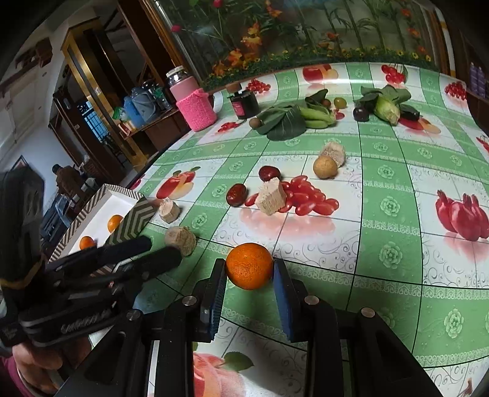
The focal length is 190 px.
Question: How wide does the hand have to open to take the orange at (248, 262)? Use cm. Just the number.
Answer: 2.9

